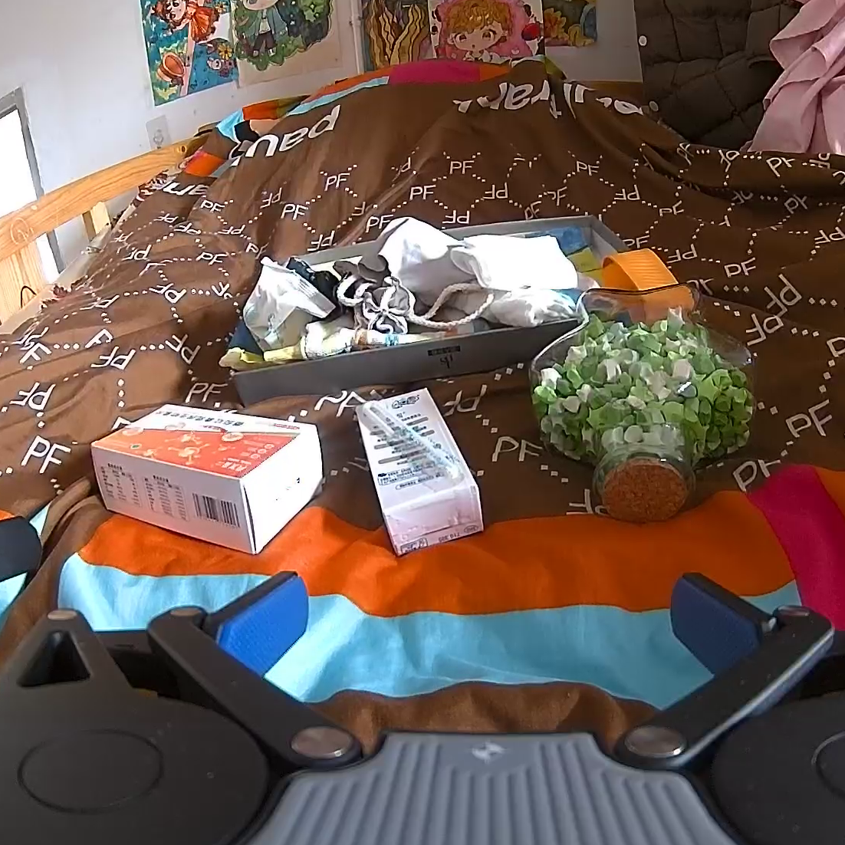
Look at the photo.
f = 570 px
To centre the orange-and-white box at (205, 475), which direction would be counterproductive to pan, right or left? right
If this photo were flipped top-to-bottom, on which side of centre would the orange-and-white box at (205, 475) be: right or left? left
